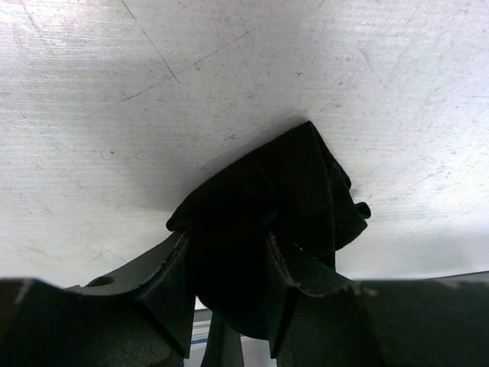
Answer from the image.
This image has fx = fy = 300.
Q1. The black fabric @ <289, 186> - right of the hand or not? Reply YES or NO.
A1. YES

